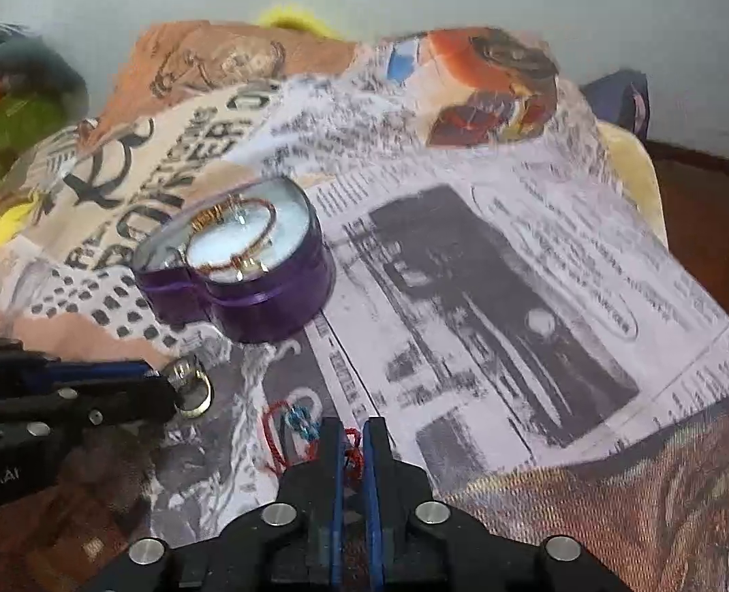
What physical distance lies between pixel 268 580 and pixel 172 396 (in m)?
0.115

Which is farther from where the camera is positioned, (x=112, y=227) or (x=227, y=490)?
(x=112, y=227)

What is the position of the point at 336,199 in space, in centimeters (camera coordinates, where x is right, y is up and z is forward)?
(-1.7, 6.0, 25.9)

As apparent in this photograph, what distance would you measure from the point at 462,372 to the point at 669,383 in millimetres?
93

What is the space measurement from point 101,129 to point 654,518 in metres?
0.746

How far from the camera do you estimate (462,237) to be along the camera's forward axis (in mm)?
214

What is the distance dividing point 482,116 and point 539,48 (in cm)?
38.6

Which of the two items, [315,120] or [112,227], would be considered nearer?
[112,227]

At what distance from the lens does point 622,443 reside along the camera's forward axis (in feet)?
0.405

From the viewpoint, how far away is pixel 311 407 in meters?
0.152

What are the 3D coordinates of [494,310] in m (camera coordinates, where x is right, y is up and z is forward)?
(0.056, -0.006, 0.175)

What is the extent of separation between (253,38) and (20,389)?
63.7cm

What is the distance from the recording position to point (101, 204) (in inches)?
11.32

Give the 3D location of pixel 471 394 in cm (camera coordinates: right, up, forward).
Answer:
(3.9, -3.5, 14.5)

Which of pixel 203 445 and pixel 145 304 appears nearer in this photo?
pixel 203 445

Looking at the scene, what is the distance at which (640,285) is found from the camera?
0.592 ft

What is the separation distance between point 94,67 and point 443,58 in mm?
1481

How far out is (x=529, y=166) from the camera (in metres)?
0.273

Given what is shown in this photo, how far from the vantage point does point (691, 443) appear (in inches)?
4.73

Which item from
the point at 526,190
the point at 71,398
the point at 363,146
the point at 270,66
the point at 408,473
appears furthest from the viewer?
the point at 270,66

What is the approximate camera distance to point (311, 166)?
303 millimetres

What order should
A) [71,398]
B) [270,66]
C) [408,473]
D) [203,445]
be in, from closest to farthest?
[408,473] < [71,398] < [203,445] < [270,66]

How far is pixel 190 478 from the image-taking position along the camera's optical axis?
13.4cm
